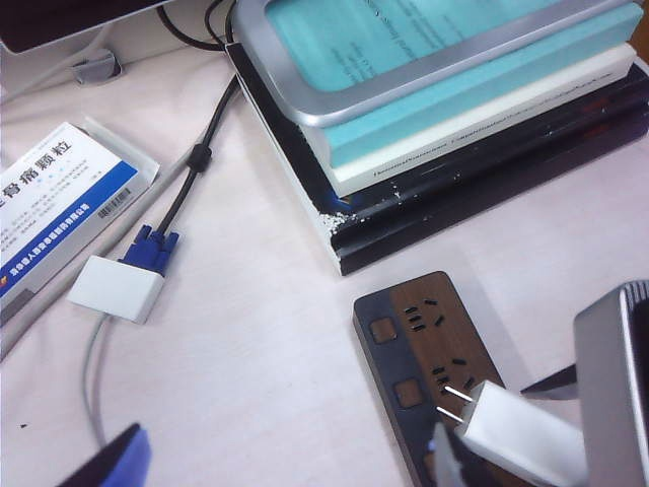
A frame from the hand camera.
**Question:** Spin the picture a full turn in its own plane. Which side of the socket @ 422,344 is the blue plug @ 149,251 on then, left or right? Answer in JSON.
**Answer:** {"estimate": "left"}

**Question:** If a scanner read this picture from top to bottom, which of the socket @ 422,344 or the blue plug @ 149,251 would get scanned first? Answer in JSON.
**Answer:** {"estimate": "the blue plug"}

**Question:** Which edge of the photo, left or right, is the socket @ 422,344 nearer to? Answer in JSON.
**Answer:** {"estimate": "right"}

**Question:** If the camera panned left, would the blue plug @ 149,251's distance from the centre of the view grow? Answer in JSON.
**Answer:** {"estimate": "no"}

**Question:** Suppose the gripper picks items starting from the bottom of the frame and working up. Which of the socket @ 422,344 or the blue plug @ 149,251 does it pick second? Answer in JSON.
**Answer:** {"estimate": "the blue plug"}

